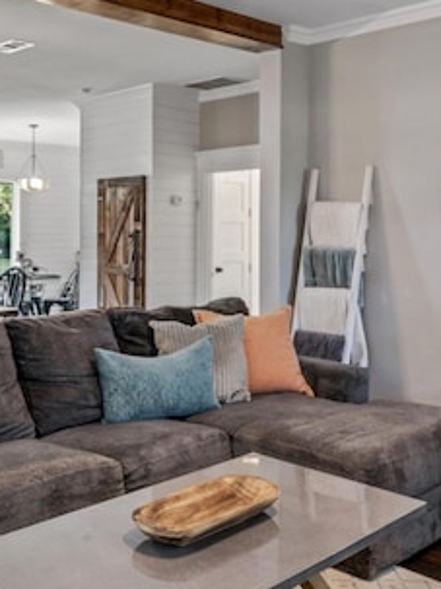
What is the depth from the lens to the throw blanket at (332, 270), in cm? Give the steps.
Edge pixels: (303, 268), (353, 267)
True size across the line of sight ≈ 34.9 cm
Size in the image = √((353 - 303)² + (268 - 267)²) = 50 px
Focal length ≈ 730 px
Depth = focal length · true size / size in the image = 730 · 34.9 / 50 = 509.5 cm
